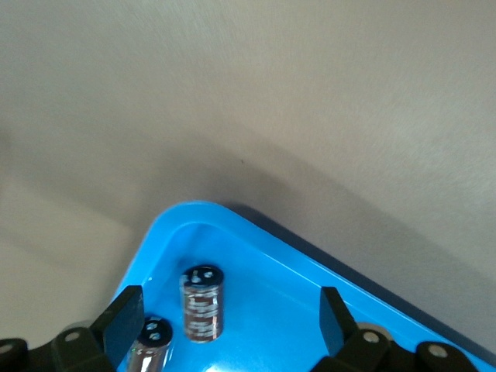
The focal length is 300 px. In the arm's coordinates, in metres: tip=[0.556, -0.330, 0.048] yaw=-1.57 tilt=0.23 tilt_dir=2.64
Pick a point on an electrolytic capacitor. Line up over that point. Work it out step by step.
Electrolytic capacitor: pixel (202, 286)
Where the gripper would land: (243, 257)
Gap right in the picture ≈ -0.023 m
Gap up in the picture ≈ -0.007 m
Picture right, in the arm's axes = (cos(yaw), sin(yaw)) = (cos(-1.57), sin(-1.57)) = (0.001, -1.000)
Picture up, in the arm's axes = (-sin(yaw), cos(yaw)) = (1.000, 0.001)
Move = gap right × picture right + gap up × picture up = -0.023 × (0.001, -1.000) + (-0.007) × (1.000, 0.001) = (-0.007, 0.023) m
New position = tip + move = (0.556, -0.330) + (-0.007, 0.023) = (0.549, -0.307) m
Length of the move = √((-0.007)² + 0.023²) = 0.024 m
Lined up before moving (within 0.02 m)? 0.024 ≥ 0.02, so no
